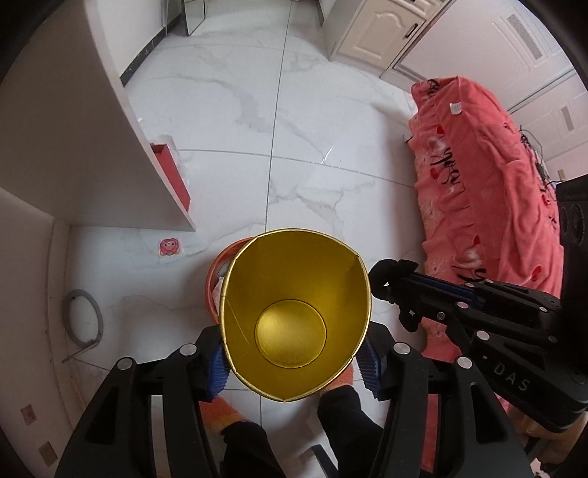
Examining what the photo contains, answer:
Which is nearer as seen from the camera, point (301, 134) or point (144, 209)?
point (144, 209)

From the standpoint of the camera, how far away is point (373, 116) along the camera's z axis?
0.899 meters

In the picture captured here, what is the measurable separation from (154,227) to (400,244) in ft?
2.816

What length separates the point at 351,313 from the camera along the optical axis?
0.098 metres

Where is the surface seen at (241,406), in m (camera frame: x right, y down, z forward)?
(-0.159, 0.486, 0.581)

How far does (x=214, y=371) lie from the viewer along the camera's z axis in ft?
0.230

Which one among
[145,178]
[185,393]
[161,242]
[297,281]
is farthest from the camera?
[161,242]

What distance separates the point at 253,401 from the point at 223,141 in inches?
34.37

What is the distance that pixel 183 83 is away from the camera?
27.42 inches

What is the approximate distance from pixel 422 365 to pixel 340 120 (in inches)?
39.24

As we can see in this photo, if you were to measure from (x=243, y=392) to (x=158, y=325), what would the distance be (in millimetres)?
328

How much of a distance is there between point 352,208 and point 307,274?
71.2cm

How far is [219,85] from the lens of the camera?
0.733 m

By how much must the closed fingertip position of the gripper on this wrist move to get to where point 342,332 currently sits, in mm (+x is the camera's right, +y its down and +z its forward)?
(24, 3, -30)

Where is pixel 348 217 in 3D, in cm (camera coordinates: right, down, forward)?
(19.4, -12.3, 76.4)

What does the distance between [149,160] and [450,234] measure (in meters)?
0.823

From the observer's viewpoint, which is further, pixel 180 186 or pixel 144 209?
pixel 180 186

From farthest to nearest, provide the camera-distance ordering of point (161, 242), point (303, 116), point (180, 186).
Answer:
point (303, 116) → point (161, 242) → point (180, 186)

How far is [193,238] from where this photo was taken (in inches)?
24.83

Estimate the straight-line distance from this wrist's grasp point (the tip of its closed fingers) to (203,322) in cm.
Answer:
56.3

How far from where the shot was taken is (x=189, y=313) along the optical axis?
23.39 inches

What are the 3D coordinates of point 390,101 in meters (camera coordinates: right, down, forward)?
(0.547, -0.843, 0.966)

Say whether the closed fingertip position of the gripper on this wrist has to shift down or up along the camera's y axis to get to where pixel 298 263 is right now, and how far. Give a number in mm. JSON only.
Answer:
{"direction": "up", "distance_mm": 29}

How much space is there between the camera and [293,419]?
0.608 m

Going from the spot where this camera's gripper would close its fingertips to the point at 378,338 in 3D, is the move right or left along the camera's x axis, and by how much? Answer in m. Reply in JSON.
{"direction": "right", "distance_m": 0.034}

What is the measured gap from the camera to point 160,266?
23.33 inches
